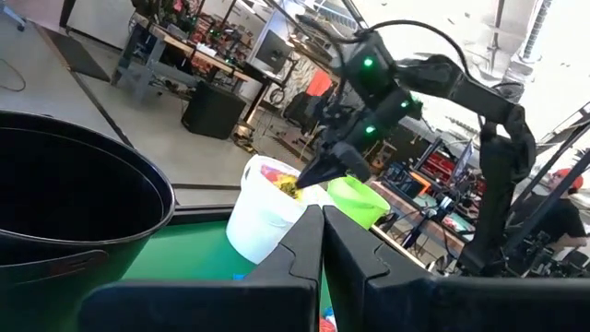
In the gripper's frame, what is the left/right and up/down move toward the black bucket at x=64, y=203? 215 millimeters left and 62 millimeters down.
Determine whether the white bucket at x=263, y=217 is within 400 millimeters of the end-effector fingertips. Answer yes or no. Yes.
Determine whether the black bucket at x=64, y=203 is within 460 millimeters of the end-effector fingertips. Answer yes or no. Yes.
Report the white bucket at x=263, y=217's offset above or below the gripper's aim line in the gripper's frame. 138 millimeters down.
